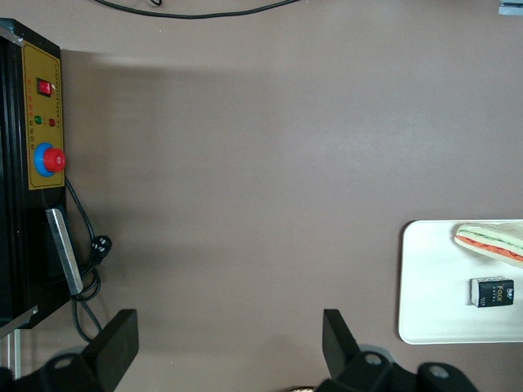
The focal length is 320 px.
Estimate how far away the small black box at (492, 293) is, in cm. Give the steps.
True size: about 5.3 cm
Endpoints: (492, 278), (492, 306)
Size in pixels = 306 - 278 = 28 px
Depth = focal length * true size / size in pixels = 320 * 5.3 / 28 = 60.6 cm
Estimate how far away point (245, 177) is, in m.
0.591
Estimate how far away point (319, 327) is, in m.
0.634
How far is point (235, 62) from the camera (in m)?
0.567
